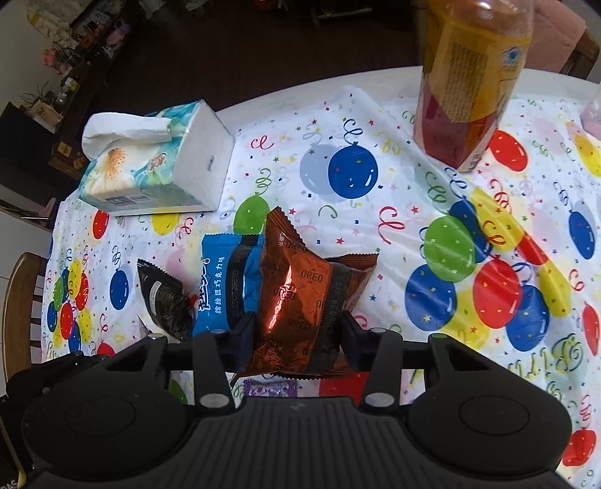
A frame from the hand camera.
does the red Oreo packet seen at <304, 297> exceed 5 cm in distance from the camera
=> Yes
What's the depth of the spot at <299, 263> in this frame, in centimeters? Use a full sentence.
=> Looking through the camera, the spot at <299, 263> is about 13.3 cm away.
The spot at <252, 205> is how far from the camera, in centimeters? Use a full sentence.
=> The depth of the spot at <252, 205> is 24.7 cm.
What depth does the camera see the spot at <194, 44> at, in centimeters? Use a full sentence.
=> The spot at <194, 44> has a depth from the camera of 164.9 cm.
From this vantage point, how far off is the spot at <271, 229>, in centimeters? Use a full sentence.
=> Measured from the camera, the spot at <271, 229> is 14.2 cm away.
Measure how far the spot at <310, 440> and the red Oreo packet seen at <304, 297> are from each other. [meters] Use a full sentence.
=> The real-world distance between the spot at <310, 440> and the red Oreo packet seen at <304, 297> is approximately 0.086 m.
